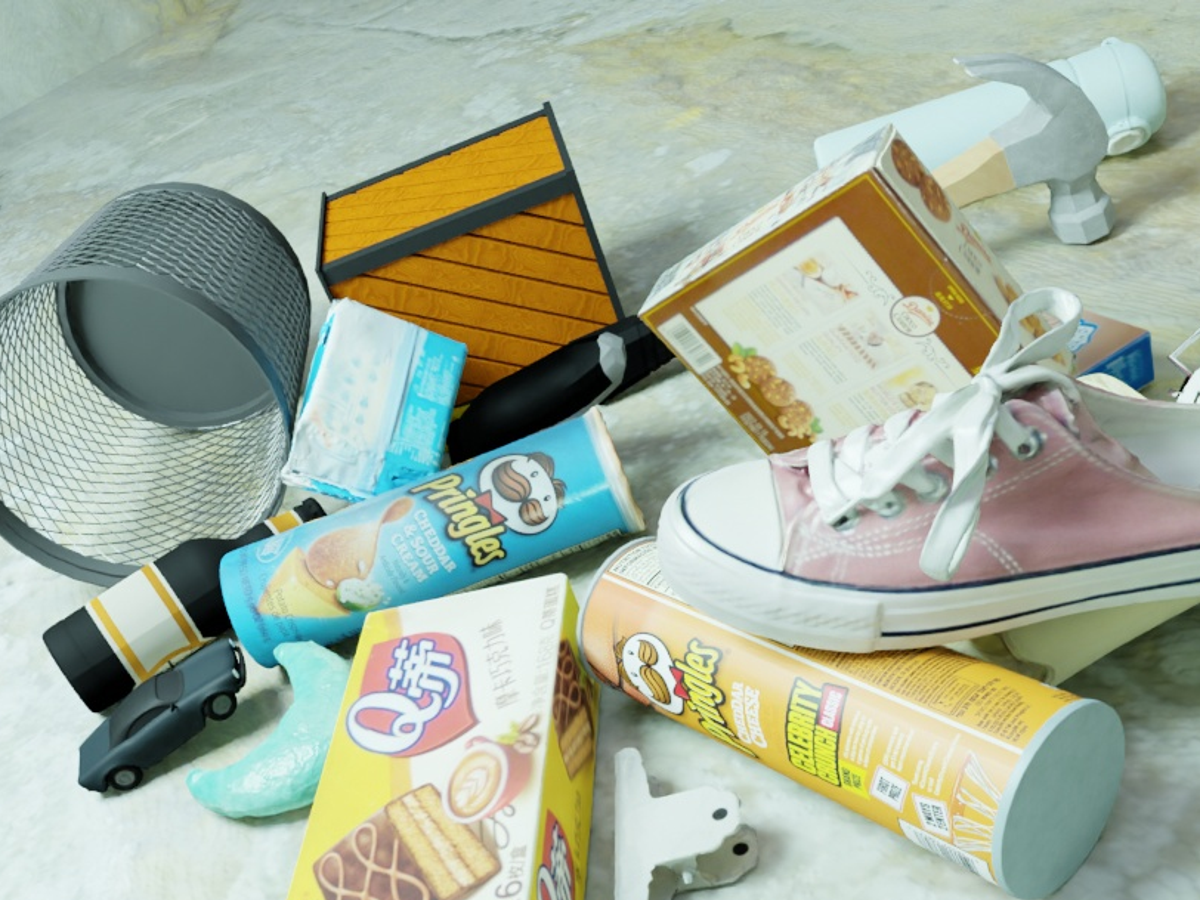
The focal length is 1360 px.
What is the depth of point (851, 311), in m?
0.63
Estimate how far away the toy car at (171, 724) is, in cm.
74.2
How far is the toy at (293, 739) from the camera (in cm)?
69.5
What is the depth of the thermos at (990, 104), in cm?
88.5
